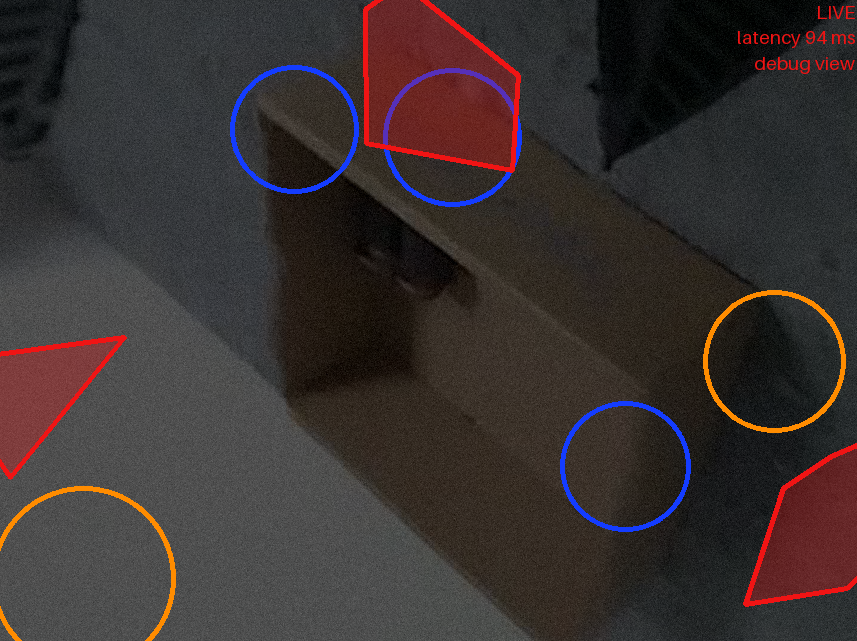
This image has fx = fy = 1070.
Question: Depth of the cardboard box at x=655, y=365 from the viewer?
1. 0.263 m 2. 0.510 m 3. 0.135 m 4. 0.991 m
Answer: 1.

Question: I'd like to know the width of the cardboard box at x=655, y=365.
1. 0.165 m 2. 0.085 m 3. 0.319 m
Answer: 1.

